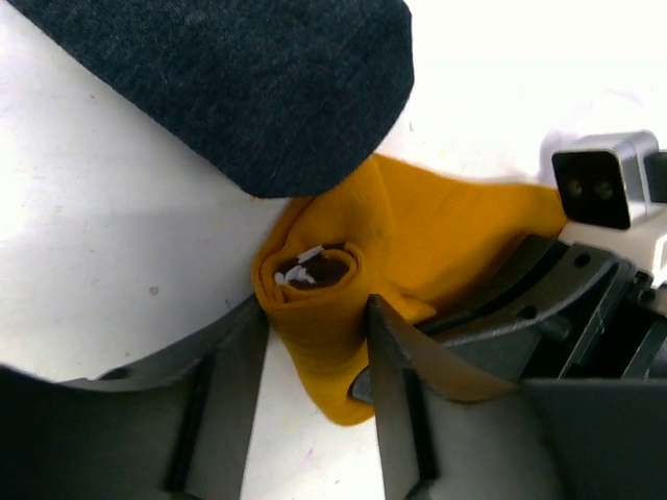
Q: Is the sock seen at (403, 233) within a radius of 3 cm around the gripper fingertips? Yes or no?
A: no
